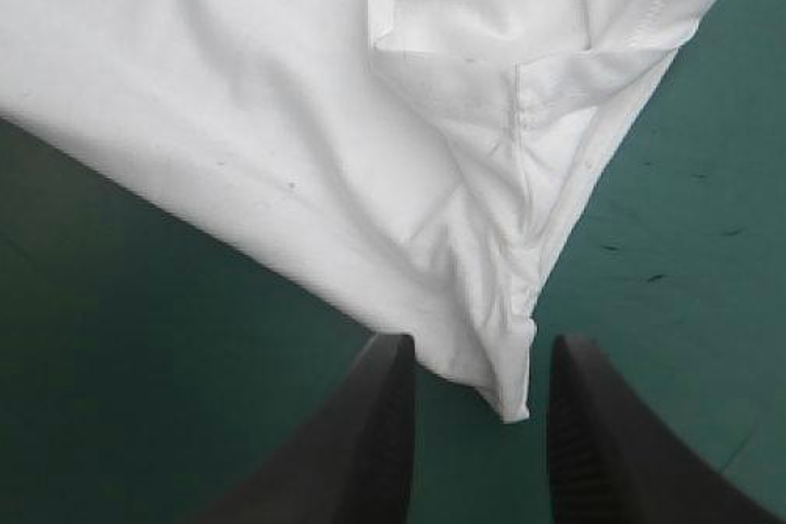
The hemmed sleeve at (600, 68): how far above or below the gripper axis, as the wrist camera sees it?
up 17 millimeters
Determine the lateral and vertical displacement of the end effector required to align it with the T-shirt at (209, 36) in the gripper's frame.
left 103 millimeters and up 22 millimeters
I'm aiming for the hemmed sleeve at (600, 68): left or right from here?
right
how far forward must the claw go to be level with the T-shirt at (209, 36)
approximately 196 millimeters
